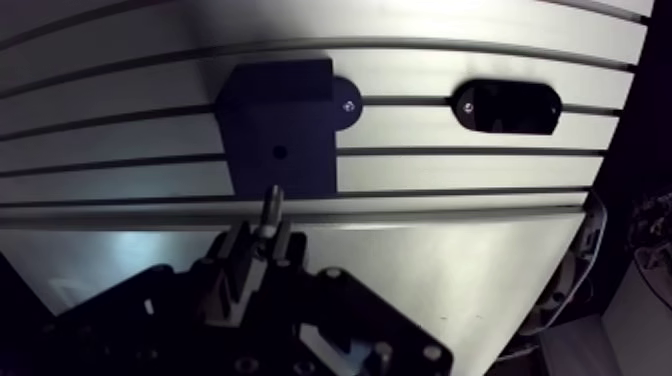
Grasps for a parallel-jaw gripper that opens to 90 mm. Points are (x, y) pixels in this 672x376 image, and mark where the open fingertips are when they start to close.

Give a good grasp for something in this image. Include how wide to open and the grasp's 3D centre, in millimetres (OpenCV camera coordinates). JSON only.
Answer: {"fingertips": [[506, 139], [518, 63]], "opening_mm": 73, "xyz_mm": [151, -79, 288]}

